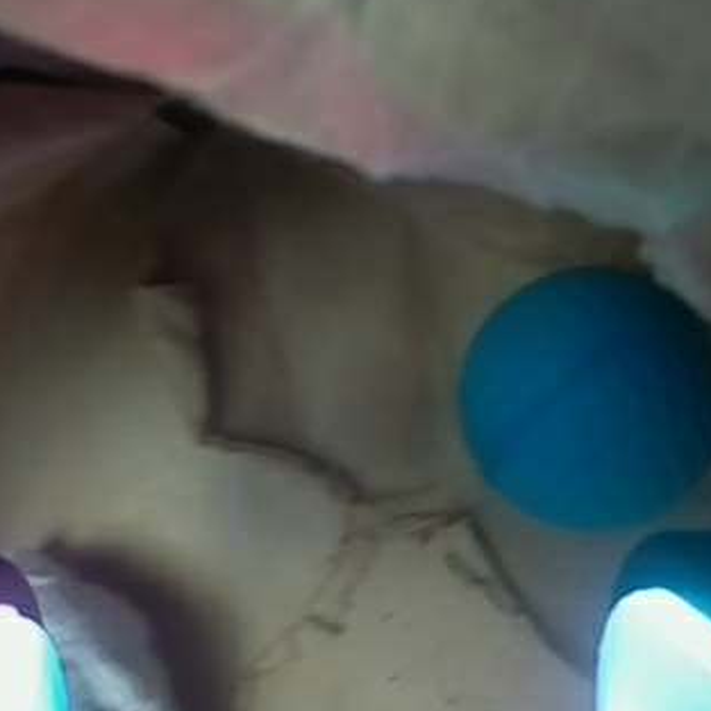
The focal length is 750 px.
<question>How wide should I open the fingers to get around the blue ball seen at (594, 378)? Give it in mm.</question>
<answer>About 37 millimeters, judging by the image.</answer>
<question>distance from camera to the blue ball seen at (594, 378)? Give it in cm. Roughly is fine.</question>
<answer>Looks like 10 centimeters.</answer>
